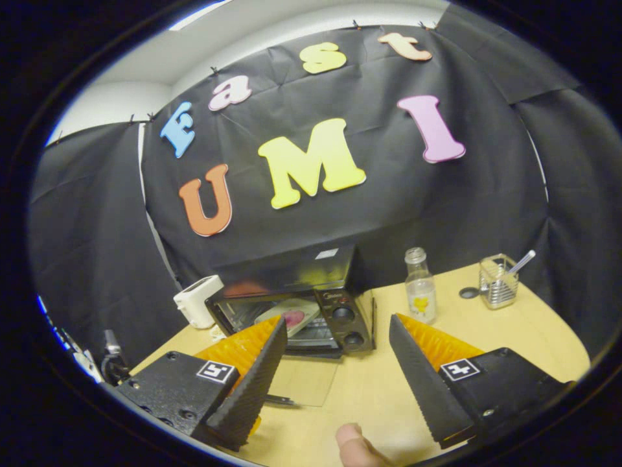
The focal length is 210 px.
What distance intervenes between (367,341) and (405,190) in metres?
0.524

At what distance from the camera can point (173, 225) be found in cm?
93.5

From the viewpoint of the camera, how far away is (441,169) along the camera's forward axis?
21.98 inches

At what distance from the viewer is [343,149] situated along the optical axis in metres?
0.657

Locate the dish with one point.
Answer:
[292,318]

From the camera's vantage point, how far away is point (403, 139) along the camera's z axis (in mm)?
578

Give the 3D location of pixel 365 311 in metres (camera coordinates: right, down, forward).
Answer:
(0.099, 0.165, 0.356)

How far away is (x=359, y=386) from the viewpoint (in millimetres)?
269

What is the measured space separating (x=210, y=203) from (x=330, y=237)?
1.821 ft

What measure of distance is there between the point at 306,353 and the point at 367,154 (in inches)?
26.69

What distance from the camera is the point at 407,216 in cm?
63.1

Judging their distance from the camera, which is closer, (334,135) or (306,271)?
(306,271)

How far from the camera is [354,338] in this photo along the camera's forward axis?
13.06 inches

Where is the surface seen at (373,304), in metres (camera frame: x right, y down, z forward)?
(0.154, 0.203, 0.479)

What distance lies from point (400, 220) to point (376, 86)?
23.13 inches

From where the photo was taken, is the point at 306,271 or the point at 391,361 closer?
the point at 391,361

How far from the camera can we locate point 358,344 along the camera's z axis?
0.328 meters

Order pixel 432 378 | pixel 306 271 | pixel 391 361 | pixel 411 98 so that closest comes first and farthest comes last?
1. pixel 432 378
2. pixel 391 361
3. pixel 306 271
4. pixel 411 98
